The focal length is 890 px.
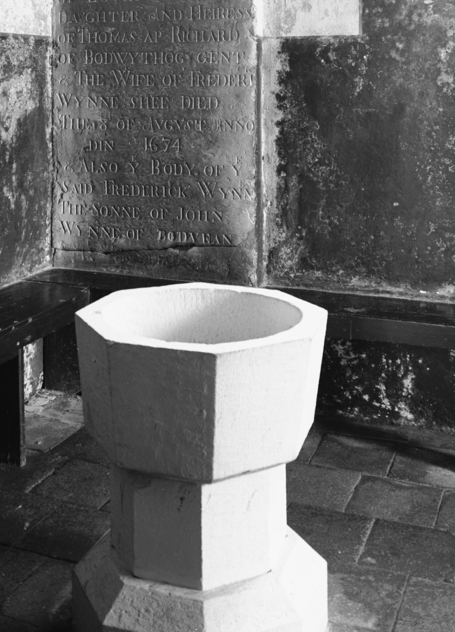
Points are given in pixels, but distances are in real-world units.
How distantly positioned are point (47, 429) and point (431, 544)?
1.92 m

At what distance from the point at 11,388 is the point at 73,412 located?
2.15 feet

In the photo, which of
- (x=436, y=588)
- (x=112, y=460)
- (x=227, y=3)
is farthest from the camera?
(x=227, y=3)

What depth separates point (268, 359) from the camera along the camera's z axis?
2262mm

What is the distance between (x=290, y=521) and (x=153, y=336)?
1119 mm

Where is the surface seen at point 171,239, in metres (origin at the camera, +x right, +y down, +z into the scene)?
(-0.28, -0.38, 4.44)

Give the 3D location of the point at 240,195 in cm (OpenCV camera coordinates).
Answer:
(6, -59, 430)

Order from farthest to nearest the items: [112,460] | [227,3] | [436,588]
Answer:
[227,3] > [436,588] > [112,460]

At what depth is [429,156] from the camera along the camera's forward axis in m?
4.04

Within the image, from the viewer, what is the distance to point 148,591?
8.03 ft

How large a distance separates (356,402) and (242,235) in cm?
99

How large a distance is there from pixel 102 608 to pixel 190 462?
21.0 inches

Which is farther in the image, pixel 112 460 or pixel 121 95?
pixel 121 95

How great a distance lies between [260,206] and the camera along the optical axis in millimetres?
4306

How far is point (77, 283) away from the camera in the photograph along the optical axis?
425cm

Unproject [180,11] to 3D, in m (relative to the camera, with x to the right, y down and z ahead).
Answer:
(-0.23, -1.47, 4.22)

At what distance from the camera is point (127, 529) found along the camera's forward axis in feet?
8.19

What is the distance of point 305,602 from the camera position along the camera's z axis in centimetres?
253

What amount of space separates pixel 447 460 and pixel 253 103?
1.88 meters

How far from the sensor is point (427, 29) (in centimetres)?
394

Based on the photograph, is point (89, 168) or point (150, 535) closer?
point (150, 535)

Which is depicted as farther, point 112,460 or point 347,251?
point 347,251

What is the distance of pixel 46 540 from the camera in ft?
10.7
